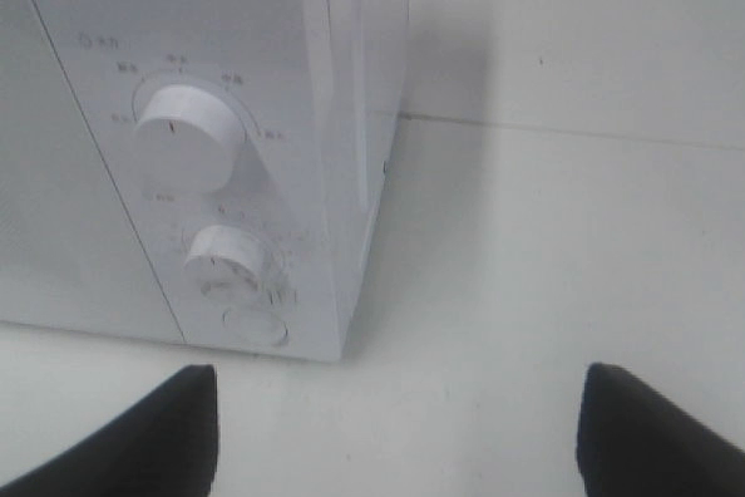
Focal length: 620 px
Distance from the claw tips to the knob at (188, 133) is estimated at 0.148 metres.
